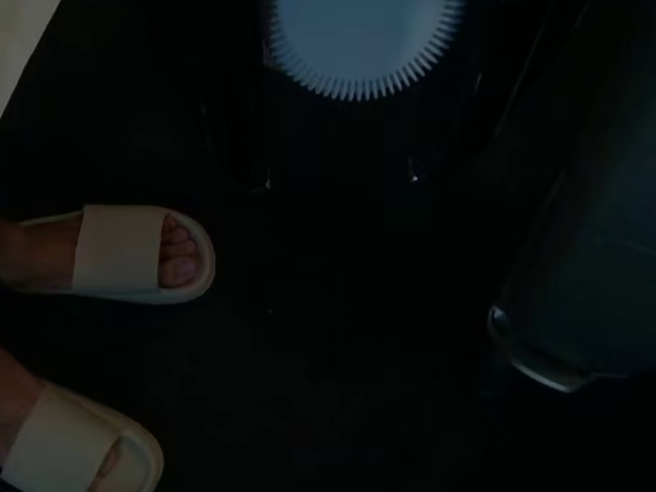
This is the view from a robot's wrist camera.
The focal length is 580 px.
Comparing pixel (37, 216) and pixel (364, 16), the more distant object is pixel (37, 216).
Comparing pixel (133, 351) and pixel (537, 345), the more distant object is pixel (133, 351).
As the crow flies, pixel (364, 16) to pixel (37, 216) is 617 millimetres.
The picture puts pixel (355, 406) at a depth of 550 millimetres.
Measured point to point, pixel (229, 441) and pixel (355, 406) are 125 millimetres apart.
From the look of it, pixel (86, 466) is 492 millimetres from the camera.
